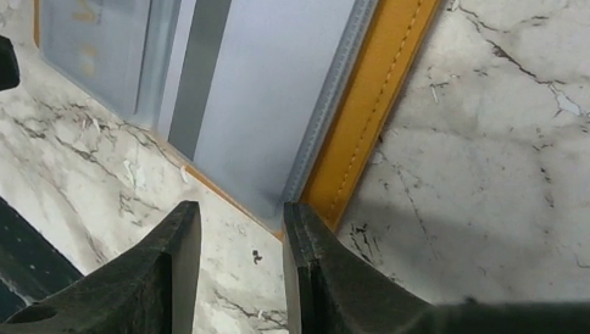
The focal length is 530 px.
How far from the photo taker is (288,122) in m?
0.150

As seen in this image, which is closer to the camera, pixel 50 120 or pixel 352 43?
pixel 352 43

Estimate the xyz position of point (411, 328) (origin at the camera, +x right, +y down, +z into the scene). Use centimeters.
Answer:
(0.9, 1.2, 4.2)

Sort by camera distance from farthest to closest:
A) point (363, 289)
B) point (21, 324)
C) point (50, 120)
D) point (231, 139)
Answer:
1. point (50, 120)
2. point (231, 139)
3. point (363, 289)
4. point (21, 324)

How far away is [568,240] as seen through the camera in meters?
0.125

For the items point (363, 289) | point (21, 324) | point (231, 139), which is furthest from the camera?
point (231, 139)

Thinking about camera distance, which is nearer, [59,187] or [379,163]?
[379,163]

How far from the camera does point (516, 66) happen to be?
11.8cm

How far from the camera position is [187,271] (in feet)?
0.386

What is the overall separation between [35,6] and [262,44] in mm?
124

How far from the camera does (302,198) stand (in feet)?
0.523

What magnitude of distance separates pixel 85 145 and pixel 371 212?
14.6 centimetres

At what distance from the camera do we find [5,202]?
12.51 inches

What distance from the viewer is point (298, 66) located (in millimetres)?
141

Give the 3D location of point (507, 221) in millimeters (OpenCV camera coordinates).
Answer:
(52, 13, 132)

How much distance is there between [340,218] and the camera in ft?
0.520

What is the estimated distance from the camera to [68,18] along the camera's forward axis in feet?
0.622

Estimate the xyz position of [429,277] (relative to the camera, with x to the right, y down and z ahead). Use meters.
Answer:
(0.037, 0.031, 0.151)

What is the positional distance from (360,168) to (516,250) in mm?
44

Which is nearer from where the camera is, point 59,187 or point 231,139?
point 231,139

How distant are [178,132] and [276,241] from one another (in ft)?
0.165
